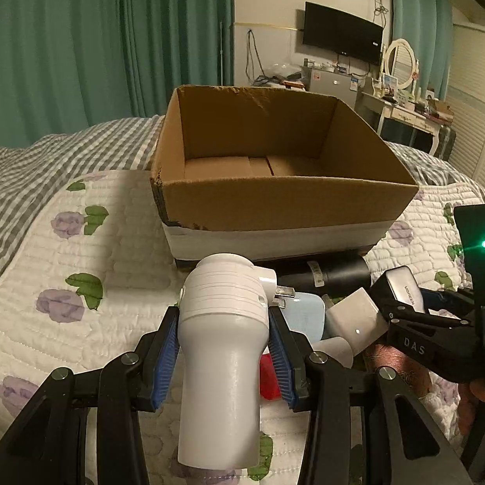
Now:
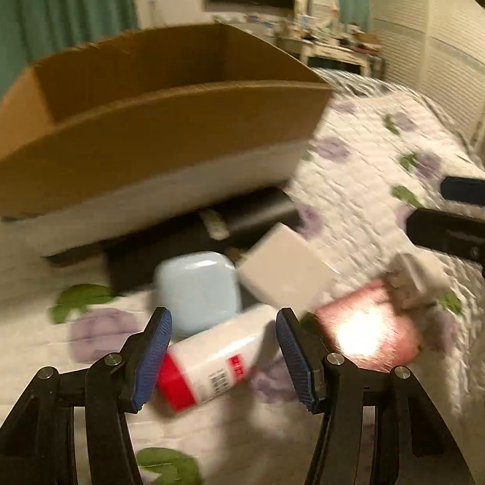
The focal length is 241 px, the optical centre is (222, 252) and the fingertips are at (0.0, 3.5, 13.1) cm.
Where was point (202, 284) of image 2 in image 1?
[305, 315]
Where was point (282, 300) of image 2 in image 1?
[353, 338]
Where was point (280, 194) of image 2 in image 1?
[362, 262]
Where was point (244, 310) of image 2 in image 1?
[325, 338]
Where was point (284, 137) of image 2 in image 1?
[375, 219]
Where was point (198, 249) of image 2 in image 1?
[308, 290]
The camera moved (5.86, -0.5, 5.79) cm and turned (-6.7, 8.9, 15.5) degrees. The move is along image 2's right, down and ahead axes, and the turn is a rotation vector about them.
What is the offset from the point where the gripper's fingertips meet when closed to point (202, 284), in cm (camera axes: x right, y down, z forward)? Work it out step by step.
Same point in image 1: (305, 315)
Lens distortion: too large to triangulate
Depth ≈ 14.0 cm
Right of the camera = (x - centre x) × depth / focal length = (202 - 222) × 14.0 / 241 = -1.2 cm
Down from the camera = (y - centre y) × depth / focal length = (284 - 252) × 14.0 / 241 = 1.9 cm
From the fingertips = (right, down, depth) - fingertips = (-1.2, 1.9, 14.0) - (0.0, 3.5, 13.1) = (-1.2, -1.6, 0.9) cm
Is that point where the fingertips would close? maybe
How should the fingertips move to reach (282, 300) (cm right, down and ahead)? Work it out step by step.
Same point in image 1: (353, 338)
Lens distortion: too large to triangulate
Depth ≈ 13.5 cm
Right of the camera ≈ 3.5 cm
Down from the camera ≈ 2.8 cm
From the fingertips = (right, down, depth) - fingertips = (3.5, 2.8, 13.5) - (0.0, 3.5, 13.1) = (3.5, -0.7, 0.4) cm
Is that point where the fingertips would close? maybe
